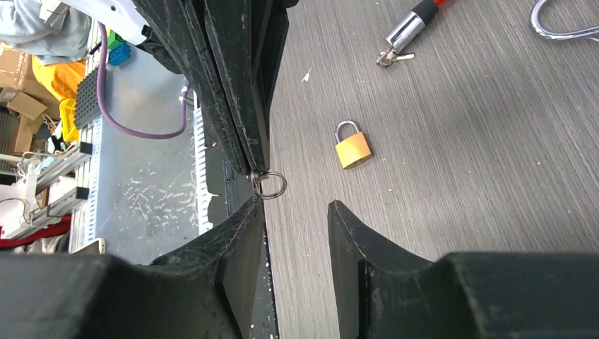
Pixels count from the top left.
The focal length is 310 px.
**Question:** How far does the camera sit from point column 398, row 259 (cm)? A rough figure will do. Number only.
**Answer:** 8

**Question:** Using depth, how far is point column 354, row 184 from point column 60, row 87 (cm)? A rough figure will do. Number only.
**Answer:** 162

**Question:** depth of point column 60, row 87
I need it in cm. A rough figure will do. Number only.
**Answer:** 140

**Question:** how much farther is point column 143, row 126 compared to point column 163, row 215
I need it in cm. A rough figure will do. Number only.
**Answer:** 10

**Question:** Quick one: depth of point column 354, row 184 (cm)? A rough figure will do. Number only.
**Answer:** 35

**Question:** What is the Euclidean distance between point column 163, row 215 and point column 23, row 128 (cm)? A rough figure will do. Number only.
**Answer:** 340

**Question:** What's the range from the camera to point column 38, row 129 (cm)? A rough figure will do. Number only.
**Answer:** 291

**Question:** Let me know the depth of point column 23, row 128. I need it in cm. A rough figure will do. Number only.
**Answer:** 288

